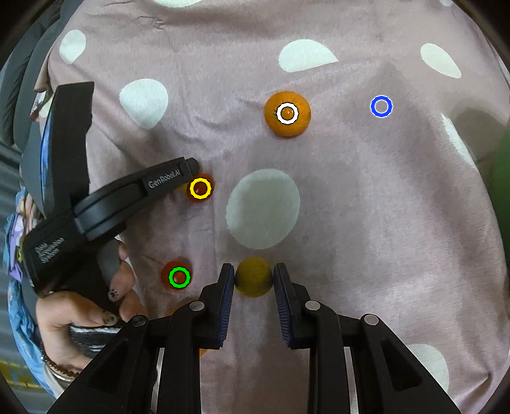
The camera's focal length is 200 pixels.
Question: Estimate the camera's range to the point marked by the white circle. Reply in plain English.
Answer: About 5.5 inches.

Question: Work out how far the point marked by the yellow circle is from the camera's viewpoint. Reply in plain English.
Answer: Around 7.1 inches.

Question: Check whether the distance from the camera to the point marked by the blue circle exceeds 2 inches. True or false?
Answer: True.

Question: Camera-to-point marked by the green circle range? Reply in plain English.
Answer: Approximately 6.4 inches.

